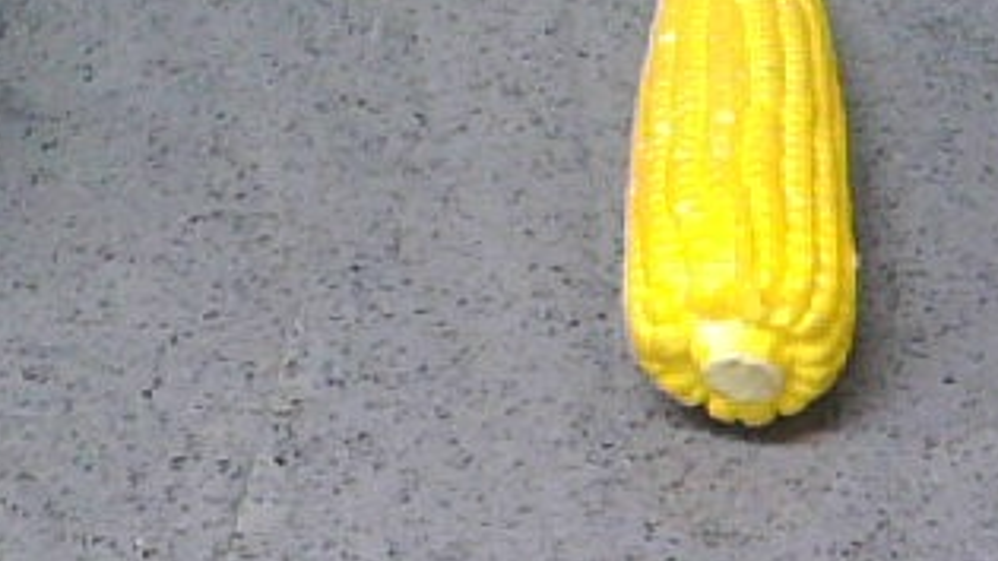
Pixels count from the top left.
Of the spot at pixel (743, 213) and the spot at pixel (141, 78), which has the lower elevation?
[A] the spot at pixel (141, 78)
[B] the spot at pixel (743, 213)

A

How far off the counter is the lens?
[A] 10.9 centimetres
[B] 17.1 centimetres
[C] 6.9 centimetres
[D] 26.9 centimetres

D

